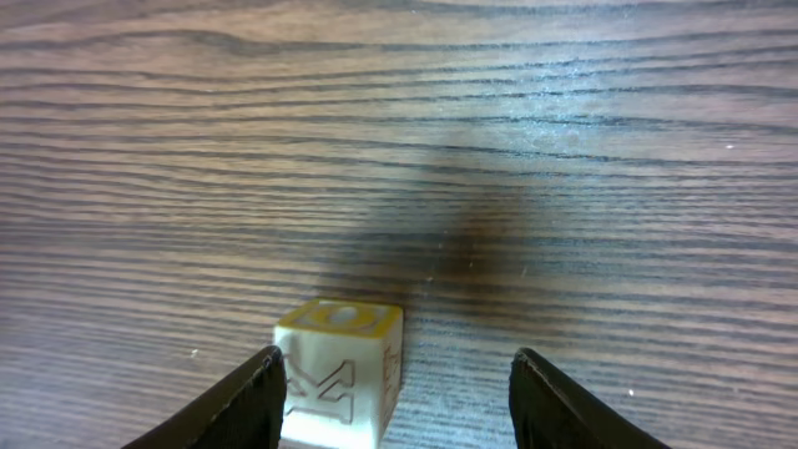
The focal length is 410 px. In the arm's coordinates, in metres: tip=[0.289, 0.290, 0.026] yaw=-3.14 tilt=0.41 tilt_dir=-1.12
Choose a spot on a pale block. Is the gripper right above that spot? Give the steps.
Pale block: at (339, 336)
Spot straight below the gripper: (409, 338)
Offset right in the picture ≈ -0.015 m
Offset up in the picture ≈ 0.006 m
Picture right, in the arm's axes = (cos(yaw), sin(yaw)) = (cos(-3.14), sin(-3.14)) = (-1.000, -0.002)
Picture up, in the arm's axes = (-sin(yaw), cos(yaw)) = (0.002, -1.000)
Move = offset right × picture right + offset up × picture up = -0.015 × (-1.000, -0.002) + 0.006 × (0.002, -1.000) = (0.015, -0.006) m
Goal = tip + move = (0.289, 0.290) + (0.015, -0.006) = (0.304, 0.284) m
Length of the move = √(0.015² + (-0.006)²) = 0.016 m
Lined up (within 0.02 m)? 0.016 < 0.02, so yes
